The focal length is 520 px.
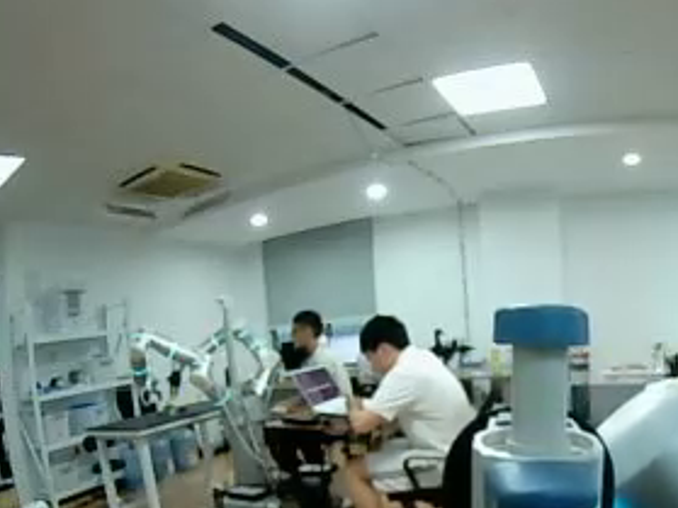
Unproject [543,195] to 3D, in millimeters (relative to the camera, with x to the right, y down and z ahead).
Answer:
(1970, -648, 4873)

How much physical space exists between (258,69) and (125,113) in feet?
2.927

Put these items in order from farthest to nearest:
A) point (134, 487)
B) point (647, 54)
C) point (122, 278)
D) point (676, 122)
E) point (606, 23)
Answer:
point (122, 278) → point (134, 487) → point (676, 122) → point (647, 54) → point (606, 23)

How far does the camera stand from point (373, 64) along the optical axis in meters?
2.821

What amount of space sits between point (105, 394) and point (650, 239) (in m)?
5.601

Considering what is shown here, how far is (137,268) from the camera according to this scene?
17.586 feet

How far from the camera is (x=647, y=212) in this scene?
15.049 feet

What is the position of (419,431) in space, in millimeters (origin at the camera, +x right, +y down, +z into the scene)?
(349, 790, 2184)

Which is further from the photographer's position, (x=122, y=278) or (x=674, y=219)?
(x=122, y=278)

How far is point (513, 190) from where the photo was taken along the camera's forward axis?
501.6cm

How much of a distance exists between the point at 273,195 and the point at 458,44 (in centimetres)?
259.1

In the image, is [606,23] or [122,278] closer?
[606,23]

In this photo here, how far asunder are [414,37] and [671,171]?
3074mm

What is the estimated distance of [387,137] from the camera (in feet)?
12.948

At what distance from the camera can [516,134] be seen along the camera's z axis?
370.2 centimetres

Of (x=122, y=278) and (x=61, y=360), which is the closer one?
(x=61, y=360)

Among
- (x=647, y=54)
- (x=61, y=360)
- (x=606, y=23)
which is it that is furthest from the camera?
(x=61, y=360)

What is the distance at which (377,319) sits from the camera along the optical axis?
8.039 ft

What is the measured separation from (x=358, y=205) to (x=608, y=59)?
3.280m

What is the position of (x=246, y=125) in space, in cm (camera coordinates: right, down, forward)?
(-66.4, -90.8, 348.3)

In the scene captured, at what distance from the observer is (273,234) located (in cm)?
652.3

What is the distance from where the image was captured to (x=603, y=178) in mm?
4514

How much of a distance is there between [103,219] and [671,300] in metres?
5.777
